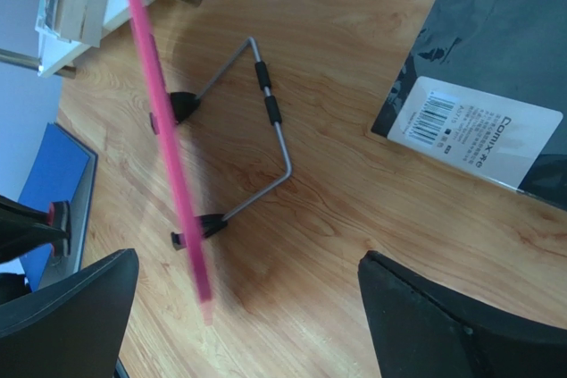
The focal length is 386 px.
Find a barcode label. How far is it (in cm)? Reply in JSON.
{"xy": [479, 134], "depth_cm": 20.8}
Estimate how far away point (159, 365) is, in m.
0.500
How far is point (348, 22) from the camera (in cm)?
29.6
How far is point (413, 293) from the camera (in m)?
0.099
